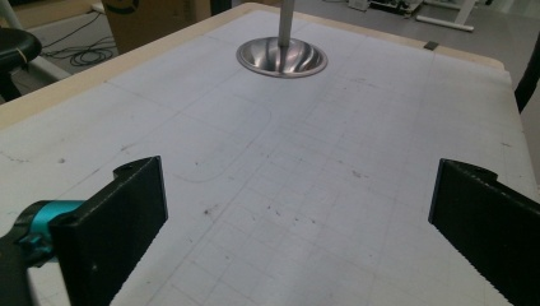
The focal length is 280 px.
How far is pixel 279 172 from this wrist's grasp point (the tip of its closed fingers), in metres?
0.155

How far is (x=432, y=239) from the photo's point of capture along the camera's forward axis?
0.225 m

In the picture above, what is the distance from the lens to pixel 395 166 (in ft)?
0.937

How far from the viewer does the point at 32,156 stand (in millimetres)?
262

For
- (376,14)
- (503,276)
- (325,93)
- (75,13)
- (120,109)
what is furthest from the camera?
(376,14)

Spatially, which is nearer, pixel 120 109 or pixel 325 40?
pixel 120 109

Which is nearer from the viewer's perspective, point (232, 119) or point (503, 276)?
point (503, 276)

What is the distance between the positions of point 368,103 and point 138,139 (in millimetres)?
286

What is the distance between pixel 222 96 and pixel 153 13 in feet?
4.060

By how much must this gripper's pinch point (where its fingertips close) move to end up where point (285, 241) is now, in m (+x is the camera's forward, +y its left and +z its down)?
(0.102, -0.003, 0.061)

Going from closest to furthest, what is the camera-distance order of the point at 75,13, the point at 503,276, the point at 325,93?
the point at 503,276 < the point at 325,93 < the point at 75,13

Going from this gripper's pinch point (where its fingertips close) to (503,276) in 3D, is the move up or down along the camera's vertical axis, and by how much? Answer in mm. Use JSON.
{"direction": "down", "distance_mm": 23}

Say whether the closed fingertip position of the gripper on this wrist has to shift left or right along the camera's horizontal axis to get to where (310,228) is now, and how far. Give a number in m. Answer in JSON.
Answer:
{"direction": "right", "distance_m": 0.023}

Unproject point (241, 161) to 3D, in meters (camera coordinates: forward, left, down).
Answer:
(0.276, 0.029, 0.008)

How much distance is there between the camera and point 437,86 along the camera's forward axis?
0.421 meters

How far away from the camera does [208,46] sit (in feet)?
1.536

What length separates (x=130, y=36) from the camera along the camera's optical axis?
1.465m

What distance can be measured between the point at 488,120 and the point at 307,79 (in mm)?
247

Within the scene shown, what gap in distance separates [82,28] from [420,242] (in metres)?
2.472

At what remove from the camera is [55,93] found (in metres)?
0.354

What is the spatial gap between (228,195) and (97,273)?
0.603 feet

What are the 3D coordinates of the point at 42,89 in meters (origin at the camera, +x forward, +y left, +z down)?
(0.366, 0.304, -0.084)

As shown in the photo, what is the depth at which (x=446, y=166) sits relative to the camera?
0.087m

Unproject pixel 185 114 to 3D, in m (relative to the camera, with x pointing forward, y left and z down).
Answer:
(0.327, 0.100, -0.046)

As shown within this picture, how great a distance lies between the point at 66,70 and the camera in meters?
1.531

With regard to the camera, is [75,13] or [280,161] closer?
[280,161]

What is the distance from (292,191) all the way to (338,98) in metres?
0.178
